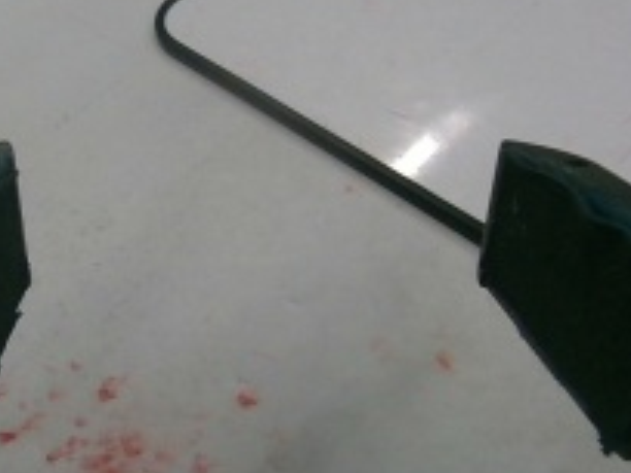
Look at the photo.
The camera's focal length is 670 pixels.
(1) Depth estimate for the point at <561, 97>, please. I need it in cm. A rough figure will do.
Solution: 20 centimetres.
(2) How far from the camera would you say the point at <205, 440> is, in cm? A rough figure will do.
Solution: 14 centimetres.
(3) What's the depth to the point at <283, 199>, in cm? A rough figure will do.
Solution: 18 centimetres.
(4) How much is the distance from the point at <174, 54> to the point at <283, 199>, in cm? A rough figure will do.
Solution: 7 centimetres.
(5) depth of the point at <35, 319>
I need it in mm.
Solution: 159 millimetres.
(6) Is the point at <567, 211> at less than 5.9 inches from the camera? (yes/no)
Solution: Yes.
